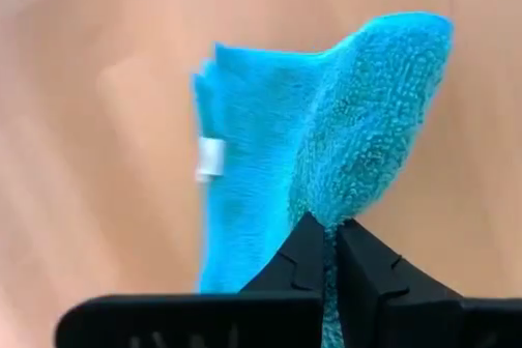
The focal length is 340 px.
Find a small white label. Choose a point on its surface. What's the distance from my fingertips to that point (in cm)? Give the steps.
Where the fingertips would meet: pixel (332, 231), depth ≈ 11.0 cm
Small white label: pixel (211, 146), depth ≈ 19.2 cm
Ahead = object depth − fingertip depth = 19.2 − 11.0 = 8.2 cm
Right of the fingertips ≈ -6.1 cm
Down from the fingertips ≈ -3.4 cm
Distance = √(ahead² + right² + down²) = √(8.2² + (-6.1)² + (-3.4)²) = 10.8 cm
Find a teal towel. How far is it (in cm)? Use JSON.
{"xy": [336, 147], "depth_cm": 10.5}
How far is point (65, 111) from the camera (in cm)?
20.4
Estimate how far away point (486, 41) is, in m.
0.176
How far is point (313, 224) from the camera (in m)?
0.094
